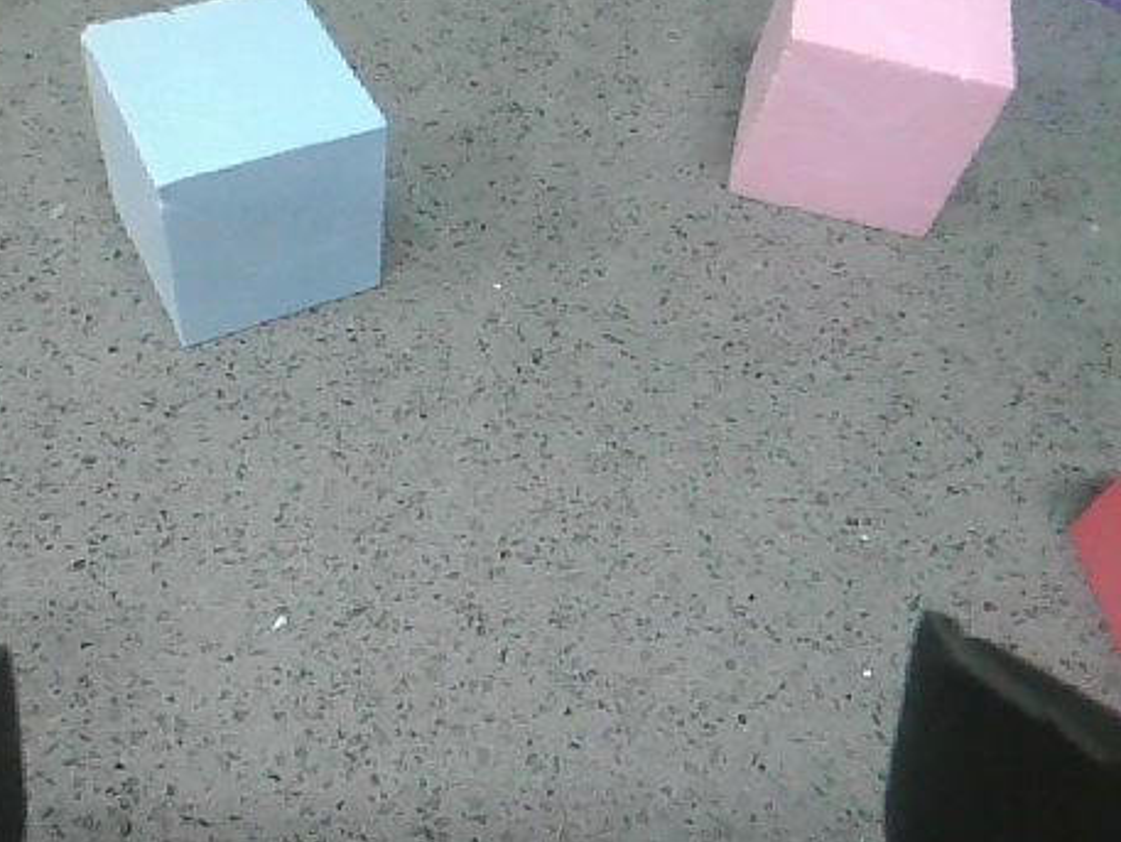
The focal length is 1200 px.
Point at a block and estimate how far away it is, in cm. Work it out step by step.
Position in the image: (244, 138)
Endpoints: (213, 1), (282, 312)
Span in the image = √((282 − 213)² + (312 − 1)²) = 319 px
Physical span ≈ 8.2 cm
Depth = focal length × physical span / span in the image = 1200 × 8.2 / 319 = 30.8 cm
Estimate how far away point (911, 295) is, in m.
0.36
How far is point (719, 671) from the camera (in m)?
0.29
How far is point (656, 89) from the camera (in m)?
0.40
